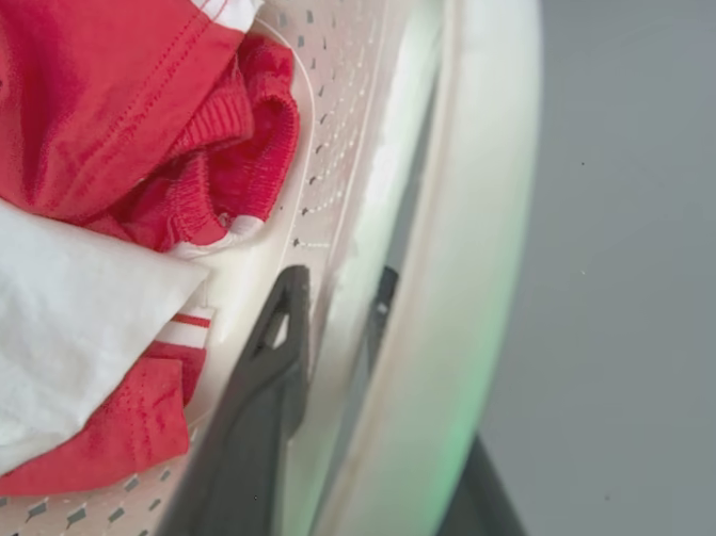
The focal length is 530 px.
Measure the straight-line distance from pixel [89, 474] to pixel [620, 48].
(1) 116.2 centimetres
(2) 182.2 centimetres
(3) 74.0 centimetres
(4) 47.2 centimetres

(4)

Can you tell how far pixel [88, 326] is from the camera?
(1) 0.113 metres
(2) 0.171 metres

(2)

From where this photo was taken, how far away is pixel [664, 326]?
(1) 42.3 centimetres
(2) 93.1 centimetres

(1)

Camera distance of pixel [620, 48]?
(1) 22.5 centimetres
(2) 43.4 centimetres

(2)

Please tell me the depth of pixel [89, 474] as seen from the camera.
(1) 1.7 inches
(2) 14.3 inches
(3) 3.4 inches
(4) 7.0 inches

(4)

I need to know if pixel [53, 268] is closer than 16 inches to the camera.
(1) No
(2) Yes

(2)

